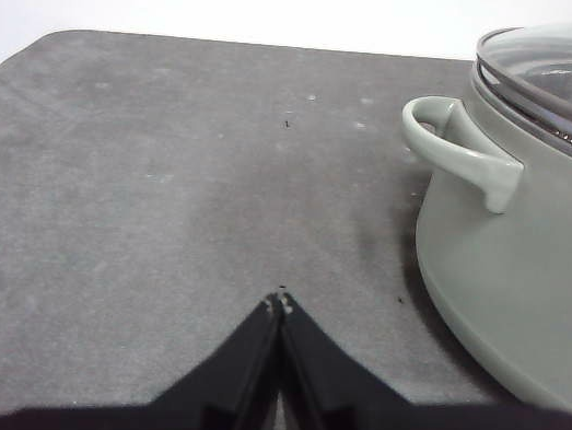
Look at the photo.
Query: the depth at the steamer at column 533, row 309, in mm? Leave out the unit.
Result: 213
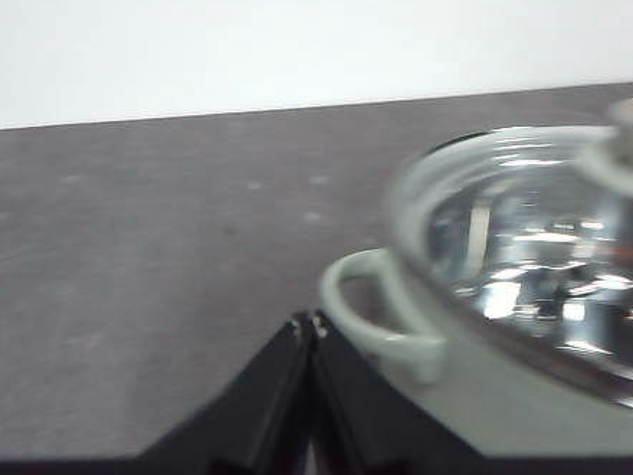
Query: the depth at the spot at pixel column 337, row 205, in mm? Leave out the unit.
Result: 606
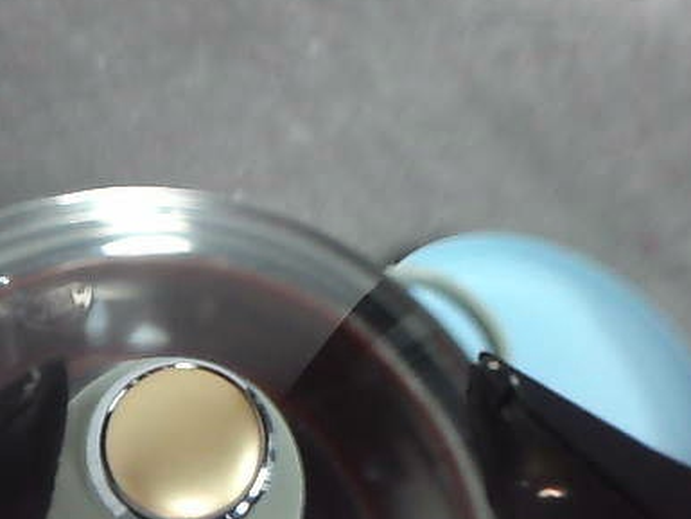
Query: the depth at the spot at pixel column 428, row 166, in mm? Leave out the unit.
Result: 544
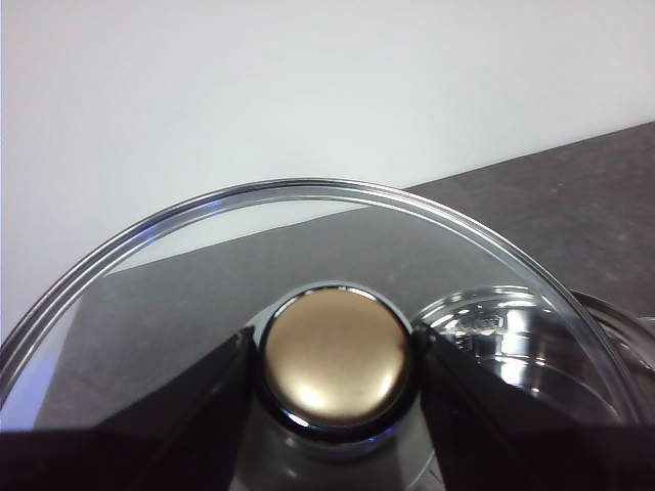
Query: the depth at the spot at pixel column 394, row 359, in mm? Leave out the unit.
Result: 110
